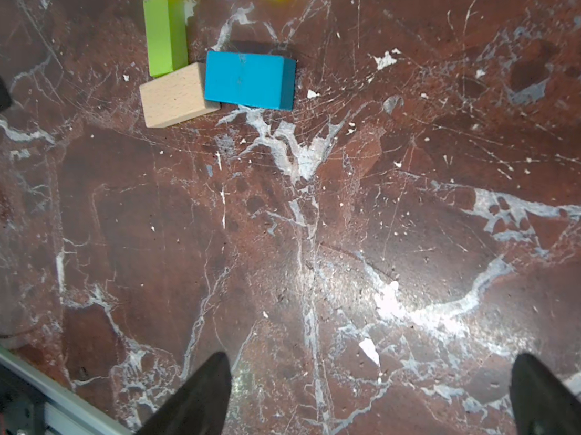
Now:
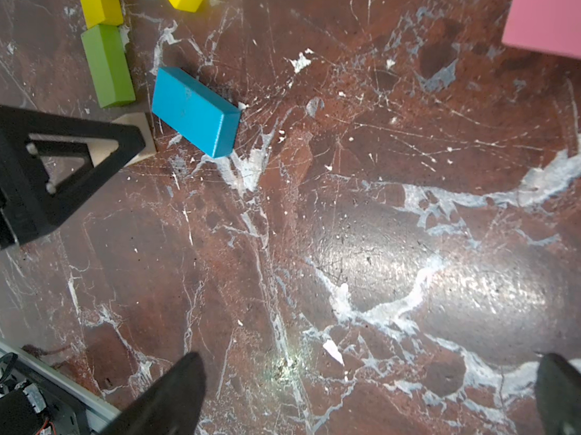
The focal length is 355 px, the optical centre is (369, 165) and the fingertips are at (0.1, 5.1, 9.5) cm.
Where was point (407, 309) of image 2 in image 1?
[460, 311]
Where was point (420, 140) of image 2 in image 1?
[500, 148]
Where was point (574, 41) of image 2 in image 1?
out of view
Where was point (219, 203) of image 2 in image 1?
[266, 188]
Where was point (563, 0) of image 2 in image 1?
out of view
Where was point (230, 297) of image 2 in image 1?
[259, 286]
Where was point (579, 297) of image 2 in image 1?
out of view
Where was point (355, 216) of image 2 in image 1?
[419, 215]
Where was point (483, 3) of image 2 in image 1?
out of view
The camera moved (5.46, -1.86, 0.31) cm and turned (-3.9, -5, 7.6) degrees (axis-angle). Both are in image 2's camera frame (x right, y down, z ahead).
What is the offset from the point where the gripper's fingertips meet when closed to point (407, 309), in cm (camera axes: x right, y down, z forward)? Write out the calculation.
Same point in image 1: (460, 311)
Lens distortion: small
With the camera's turn undone = (460, 311) rotated by (3.9, 5, -7.6) degrees = (508, 272)
Shift in x = 508 − 407 = 101 px
Pixels from centre = 508 − 369 = 139 px
Depth = (focal length × move right − pixels from centre × move ahead) ÷ shift = (355 × 5.46 − 139 × 0.31) ÷ 101 = (1938.3 − 43.09) ÷ 101 = 1895.21 ÷ 101 = 18.8 cm
Right of the camera ≈ 2.0 cm
Down from the camera ≈ 7.1 cm
Offset = (right, down, depth) − fingertips = (2.0, 7.1, 18.8) − (0.1, 5.1, 9.5) = (1.9, 2.0, 9.3) cm
Would the fingertips close on that exact spot? no
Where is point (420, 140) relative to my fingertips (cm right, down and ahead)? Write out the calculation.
Same point in image 1: (500, 148)
Lens distortion: small
With the camera's turn undone = (500, 148) rotated by (3.9, 5, -7.6) degrees = (532, 103)
Shift in x = 532 − 420 = 112 px
Pixels from centre = 532 − 369 = 163 px
Depth = (focal length × move right − pixels from centre × move ahead) ÷ shift = (355 × 5.46 − 163 × 0.31) ÷ 112 = (1938.3 − 50.53) ÷ 112 = 1887.77 ÷ 112 = 16.9 cm
Right of the camera = (x − centre x) × depth ÷ focal length = (420 − 369) × 16.9 ÷ 355 = 2.4 cm
Down from the camera = (y − centre y) × depth ÷ focal length = (140 − 165) × 16.9 ÷ 355 = -1.2 cm
Offset = (right, down, depth) − fingertips = (2.4, -1.2, 16.9) − (0.1, 5.1, 9.5) = (2.3, -6.3, 7.4) cm
Would the fingertips close on that exact spot? no
